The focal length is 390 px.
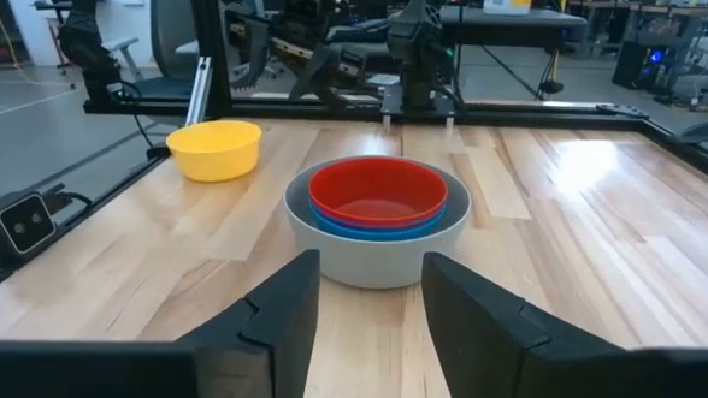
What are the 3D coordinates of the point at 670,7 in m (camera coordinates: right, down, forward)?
(2.792, -1.691, 3.504)

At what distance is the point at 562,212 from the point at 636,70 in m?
4.418

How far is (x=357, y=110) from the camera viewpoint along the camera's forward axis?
69.6 cm

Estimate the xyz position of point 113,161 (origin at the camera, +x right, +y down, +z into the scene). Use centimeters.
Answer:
(-159.5, -24.8, 252.9)

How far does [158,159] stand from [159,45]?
2.056 m

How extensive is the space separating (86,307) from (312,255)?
28.5 cm

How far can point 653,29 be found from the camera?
145.68 inches

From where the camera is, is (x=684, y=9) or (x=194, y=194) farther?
(x=684, y=9)

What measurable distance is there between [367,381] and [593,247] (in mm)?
259

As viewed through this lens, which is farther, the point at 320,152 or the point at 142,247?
the point at 320,152

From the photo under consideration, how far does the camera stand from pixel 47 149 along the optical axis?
270.3 centimetres

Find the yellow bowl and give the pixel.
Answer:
(212, 148)

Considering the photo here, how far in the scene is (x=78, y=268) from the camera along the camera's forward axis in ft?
1.098

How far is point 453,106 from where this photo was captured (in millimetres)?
694

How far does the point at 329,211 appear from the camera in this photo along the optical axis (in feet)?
0.961

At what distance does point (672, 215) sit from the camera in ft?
1.376

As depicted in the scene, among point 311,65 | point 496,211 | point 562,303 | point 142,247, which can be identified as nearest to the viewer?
point 562,303

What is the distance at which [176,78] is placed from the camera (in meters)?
2.293
